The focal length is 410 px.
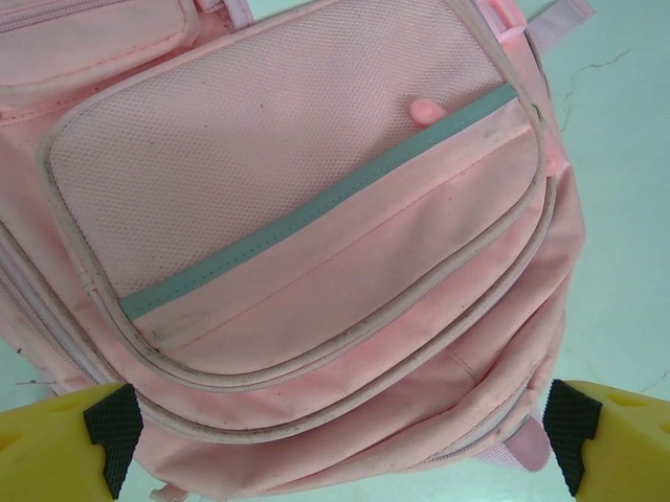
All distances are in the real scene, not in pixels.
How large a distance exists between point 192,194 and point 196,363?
0.233 ft

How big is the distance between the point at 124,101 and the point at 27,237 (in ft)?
0.23

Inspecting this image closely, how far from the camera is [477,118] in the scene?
21.0 centimetres

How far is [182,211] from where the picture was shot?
174 mm

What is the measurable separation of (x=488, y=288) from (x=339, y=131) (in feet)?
0.35

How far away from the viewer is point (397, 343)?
0.620 feet

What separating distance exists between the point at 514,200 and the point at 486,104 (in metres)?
0.05

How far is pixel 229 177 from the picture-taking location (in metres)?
0.18

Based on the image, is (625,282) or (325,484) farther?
(625,282)

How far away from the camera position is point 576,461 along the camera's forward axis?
0.08m

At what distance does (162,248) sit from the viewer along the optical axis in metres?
0.17

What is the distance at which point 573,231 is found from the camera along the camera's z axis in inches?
8.90

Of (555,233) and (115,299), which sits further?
(555,233)

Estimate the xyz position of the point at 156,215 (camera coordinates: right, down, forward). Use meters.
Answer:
(-0.075, -0.014, 0.171)

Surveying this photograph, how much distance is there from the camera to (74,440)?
0.07m

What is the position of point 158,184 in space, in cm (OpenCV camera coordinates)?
(-7.5, -2.8, 17.5)

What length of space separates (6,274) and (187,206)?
75mm

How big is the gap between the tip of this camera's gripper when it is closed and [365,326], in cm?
8.4

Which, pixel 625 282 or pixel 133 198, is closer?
pixel 133 198

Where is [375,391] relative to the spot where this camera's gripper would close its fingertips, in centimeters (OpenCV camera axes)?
(1.6, 2.8, 8.9)

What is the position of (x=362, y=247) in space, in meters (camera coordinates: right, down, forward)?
(0.012, -0.001, 0.187)

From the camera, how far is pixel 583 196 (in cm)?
30.6

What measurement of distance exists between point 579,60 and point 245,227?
31.8 centimetres

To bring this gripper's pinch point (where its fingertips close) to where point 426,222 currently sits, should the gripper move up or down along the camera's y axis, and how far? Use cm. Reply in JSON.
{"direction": "up", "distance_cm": 4.8}

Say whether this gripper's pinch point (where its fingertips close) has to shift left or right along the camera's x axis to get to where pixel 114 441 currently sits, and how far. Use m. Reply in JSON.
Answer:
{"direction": "left", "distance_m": 0.048}
